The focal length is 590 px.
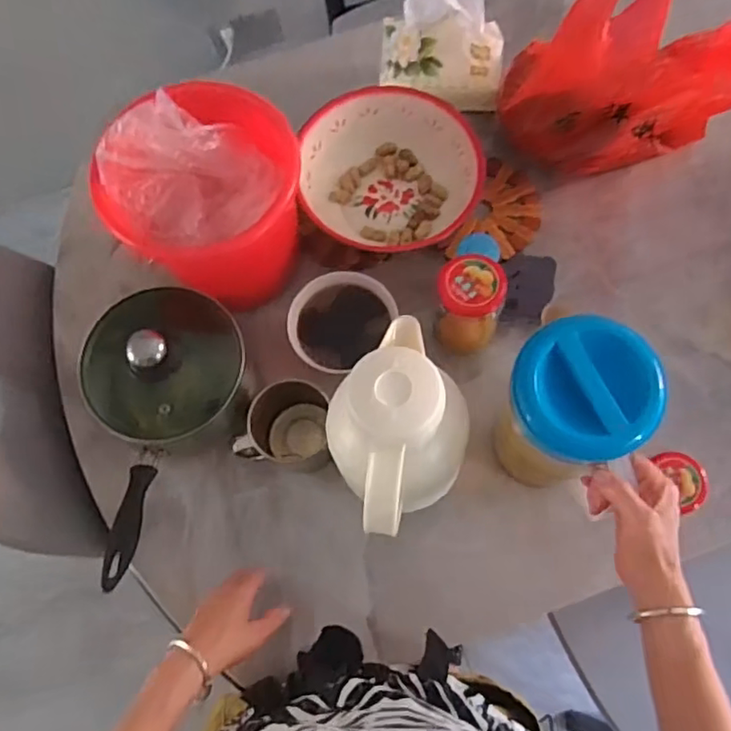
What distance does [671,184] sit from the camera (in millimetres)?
795

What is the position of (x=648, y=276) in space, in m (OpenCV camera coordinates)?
(0.373, -0.114, 0.772)

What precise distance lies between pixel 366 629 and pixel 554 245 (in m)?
0.521

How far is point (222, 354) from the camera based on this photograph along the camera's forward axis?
0.740m

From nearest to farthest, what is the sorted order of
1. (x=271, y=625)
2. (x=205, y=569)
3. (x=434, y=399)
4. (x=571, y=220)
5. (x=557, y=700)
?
(x=434, y=399)
(x=271, y=625)
(x=205, y=569)
(x=571, y=220)
(x=557, y=700)

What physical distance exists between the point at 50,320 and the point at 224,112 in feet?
1.167

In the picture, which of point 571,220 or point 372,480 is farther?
point 571,220

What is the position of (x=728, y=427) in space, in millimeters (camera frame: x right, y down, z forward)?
(428, 74, 671)

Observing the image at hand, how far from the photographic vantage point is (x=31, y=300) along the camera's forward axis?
2.547 feet

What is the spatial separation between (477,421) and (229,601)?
34.5cm

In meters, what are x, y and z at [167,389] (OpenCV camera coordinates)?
(-0.231, 0.032, 0.709)

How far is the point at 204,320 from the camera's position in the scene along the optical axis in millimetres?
729

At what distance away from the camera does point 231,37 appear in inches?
58.87

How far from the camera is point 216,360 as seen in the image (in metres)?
0.736

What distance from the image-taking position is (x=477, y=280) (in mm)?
635

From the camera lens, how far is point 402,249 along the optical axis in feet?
2.471

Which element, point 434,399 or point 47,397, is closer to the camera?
point 434,399

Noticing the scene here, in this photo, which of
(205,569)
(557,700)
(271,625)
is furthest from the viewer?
(557,700)

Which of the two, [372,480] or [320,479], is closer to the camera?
[372,480]

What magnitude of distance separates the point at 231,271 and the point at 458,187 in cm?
31.1

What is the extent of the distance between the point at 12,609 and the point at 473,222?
1.351m

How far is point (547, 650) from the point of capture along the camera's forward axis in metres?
1.230

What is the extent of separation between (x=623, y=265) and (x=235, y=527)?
1.932ft
